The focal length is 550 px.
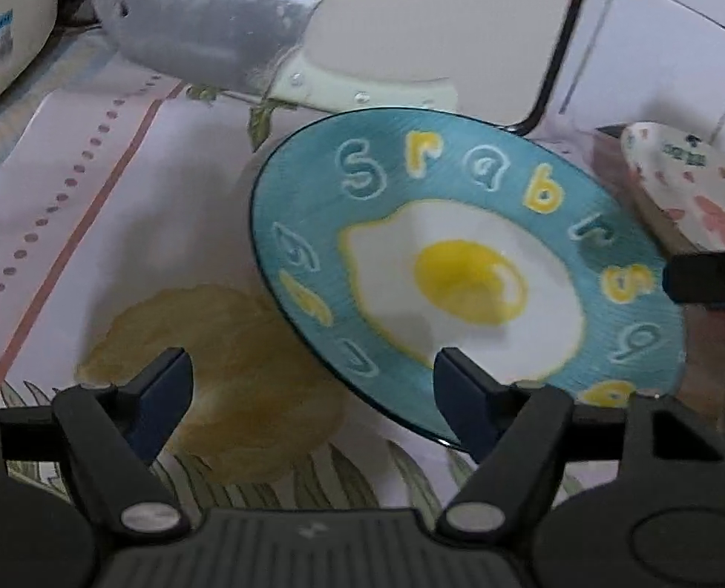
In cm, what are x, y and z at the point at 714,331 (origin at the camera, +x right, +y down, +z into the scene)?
(20.6, 2.7, 27.6)

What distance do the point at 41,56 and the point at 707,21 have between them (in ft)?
1.566

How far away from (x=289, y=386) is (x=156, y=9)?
0.239 meters

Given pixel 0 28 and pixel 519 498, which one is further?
pixel 0 28

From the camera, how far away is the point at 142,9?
0.281 m

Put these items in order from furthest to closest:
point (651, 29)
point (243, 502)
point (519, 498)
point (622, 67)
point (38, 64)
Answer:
point (622, 67) > point (651, 29) > point (38, 64) > point (243, 502) > point (519, 498)

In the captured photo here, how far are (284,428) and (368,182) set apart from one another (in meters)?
0.134

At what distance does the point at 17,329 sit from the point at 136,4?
21.6 centimetres

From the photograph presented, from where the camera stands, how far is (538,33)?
30.4 cm

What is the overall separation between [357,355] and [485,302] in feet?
0.236

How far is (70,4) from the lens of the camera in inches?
11.31

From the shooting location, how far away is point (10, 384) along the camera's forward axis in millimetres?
159

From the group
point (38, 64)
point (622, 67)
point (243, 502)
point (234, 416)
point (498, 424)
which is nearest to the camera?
point (498, 424)

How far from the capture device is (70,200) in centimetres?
21.5

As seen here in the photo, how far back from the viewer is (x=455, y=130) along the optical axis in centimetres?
28.8

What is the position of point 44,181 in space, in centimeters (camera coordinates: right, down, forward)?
(-14.3, -4.9, 21.8)

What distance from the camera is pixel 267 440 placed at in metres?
0.177

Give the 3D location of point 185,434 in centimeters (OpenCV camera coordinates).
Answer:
(-5.6, 4.7, 17.1)

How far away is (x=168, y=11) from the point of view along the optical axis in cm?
28.3

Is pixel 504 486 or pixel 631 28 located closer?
pixel 504 486

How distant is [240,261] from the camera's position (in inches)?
8.81

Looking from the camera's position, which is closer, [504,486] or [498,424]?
[504,486]

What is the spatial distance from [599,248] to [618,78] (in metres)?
0.192
